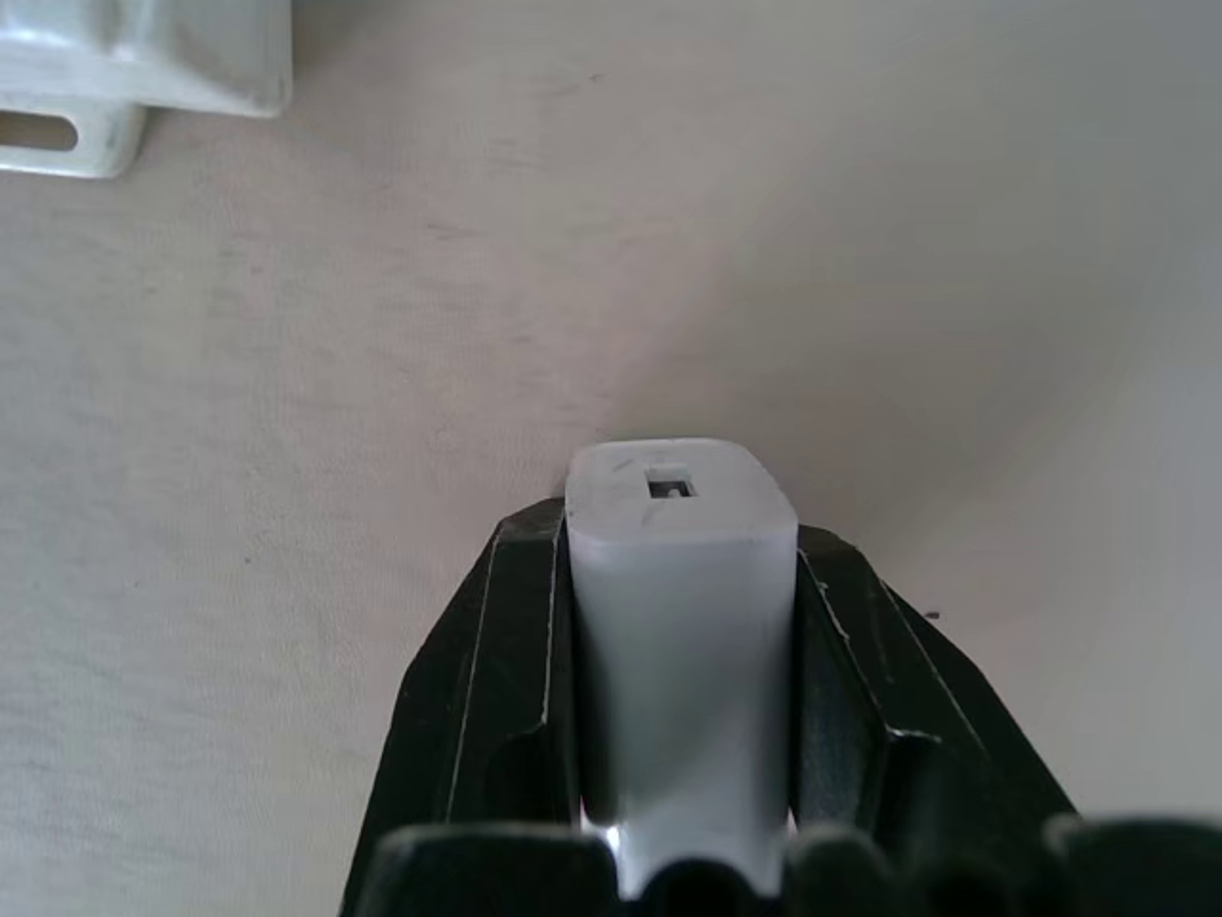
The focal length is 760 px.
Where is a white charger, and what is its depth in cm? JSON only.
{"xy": [680, 507], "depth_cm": 7.8}
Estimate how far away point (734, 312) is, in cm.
10.3
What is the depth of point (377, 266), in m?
0.097
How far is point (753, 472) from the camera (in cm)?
8.7
